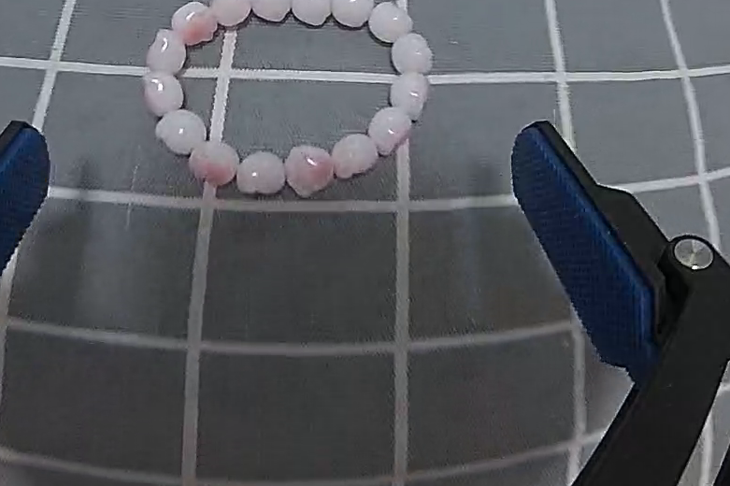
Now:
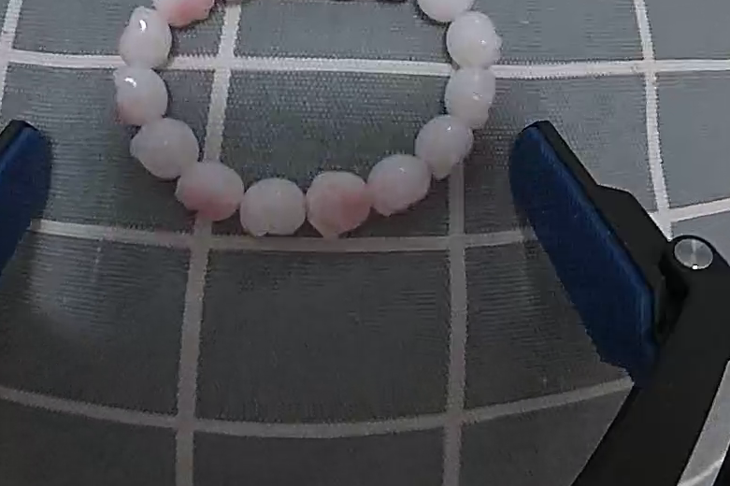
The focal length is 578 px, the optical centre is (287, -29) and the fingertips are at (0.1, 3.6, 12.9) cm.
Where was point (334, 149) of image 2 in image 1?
[307, 133]
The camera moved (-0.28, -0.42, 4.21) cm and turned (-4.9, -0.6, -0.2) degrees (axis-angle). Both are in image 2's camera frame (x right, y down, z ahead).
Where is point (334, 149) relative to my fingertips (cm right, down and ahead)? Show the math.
Same point in image 1: (307, 133)
Lens distortion: small
With the camera's turn undone = (307, 133) rotated by (4.9, 0.6, 0.2) degrees = (312, 81)
Shift in y = 81 - 149 = -68 px
Pixels from centre = 81 - (-29) = 110 px
Depth = (focal length × move down - pixels from centre × move ahead) / shift = (578 × (-0.42) - 110 × 4.21) / (-68) = (-242.76 - 463.1) / (-68) = -705.86 / (-68) = 10.4 cm
Right of the camera = (x - centre x) × depth / focal length = (334 - 287) × 10.4 / 578 = 0.8 cm
Down from the camera = (y - centre y) × depth / focal length = (149 - (-29)) × 10.4 / 578 = 3.2 cm
Offset = (right, down, depth) - fingertips = (0.8, 3.2, 10.4) - (0.1, 3.6, 12.9) = (0.7, -0.4, -2.5) cm
Would the fingertips close on that exact spot? yes
